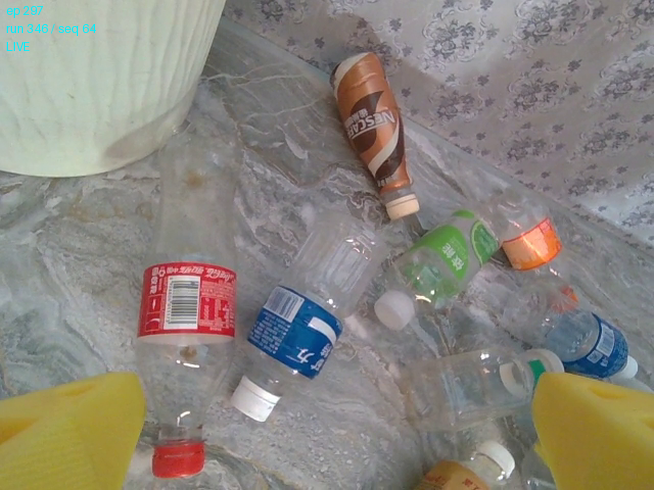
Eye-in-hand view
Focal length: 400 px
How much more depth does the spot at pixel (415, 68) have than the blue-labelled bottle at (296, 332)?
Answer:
0.170m
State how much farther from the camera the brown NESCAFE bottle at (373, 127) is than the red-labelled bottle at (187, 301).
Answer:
0.136m
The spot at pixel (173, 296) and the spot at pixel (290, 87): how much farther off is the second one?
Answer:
0.172m
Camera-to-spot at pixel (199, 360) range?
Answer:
0.264m
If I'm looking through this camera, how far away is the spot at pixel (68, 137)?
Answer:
0.252m
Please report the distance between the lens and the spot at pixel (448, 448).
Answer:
0.361m
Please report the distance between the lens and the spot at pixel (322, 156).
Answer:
0.410m
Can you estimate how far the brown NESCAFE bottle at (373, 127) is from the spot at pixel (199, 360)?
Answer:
0.260m
